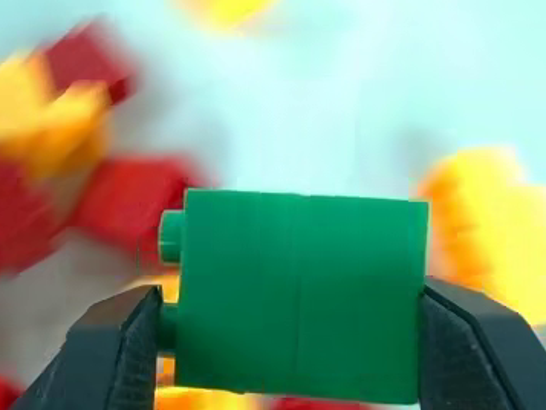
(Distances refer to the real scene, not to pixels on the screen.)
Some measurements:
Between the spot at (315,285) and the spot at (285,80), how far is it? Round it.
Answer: 13cm
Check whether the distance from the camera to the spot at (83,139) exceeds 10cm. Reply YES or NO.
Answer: YES
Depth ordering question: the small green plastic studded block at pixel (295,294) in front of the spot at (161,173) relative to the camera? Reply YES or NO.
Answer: YES
